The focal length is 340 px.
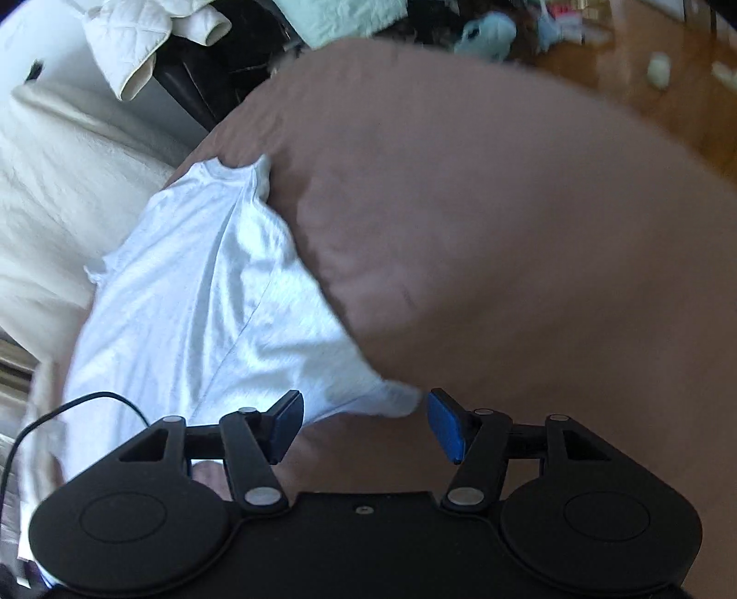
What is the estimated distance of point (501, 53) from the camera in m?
0.80

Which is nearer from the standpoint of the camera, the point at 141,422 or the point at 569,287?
the point at 569,287

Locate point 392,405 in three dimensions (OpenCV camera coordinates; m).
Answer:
(0.016, 0.041, 0.182)

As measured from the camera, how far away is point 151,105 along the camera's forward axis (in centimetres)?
69.2

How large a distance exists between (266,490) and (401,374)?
5.60 inches

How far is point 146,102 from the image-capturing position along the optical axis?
26.74 inches

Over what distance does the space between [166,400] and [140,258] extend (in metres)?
0.27

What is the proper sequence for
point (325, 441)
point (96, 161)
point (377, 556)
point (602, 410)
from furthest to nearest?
1. point (96, 161)
2. point (325, 441)
3. point (602, 410)
4. point (377, 556)

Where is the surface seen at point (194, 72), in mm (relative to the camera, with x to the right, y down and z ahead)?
(-413, -631, 591)

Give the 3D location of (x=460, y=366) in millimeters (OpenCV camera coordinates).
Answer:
(53, 20, 182)

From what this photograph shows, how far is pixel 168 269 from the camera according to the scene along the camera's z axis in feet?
1.26

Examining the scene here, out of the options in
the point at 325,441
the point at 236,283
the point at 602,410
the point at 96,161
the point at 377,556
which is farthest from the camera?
the point at 96,161

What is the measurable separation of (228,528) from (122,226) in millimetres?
940

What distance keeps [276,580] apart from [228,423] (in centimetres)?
5.8

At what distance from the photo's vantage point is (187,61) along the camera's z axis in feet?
1.87

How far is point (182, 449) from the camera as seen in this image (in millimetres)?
73

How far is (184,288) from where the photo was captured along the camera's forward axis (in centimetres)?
34.5

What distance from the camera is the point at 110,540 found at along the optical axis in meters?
0.04

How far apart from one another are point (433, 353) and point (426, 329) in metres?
0.01

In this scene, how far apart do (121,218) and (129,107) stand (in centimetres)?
35.6

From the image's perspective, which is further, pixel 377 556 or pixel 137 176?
pixel 137 176

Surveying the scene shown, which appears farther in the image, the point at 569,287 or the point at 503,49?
the point at 503,49

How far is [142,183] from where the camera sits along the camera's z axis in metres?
0.67
